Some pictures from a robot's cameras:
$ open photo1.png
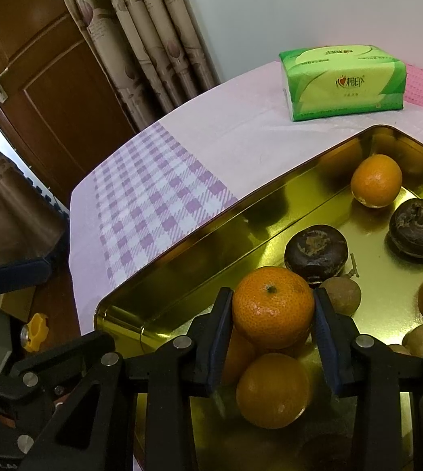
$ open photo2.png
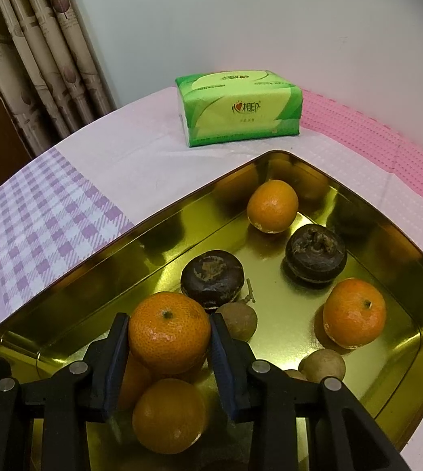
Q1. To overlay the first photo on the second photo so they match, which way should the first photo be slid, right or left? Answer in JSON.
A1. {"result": "left"}

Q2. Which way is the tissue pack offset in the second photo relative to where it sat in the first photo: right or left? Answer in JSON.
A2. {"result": "left"}

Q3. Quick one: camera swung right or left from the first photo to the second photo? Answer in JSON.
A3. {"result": "right"}

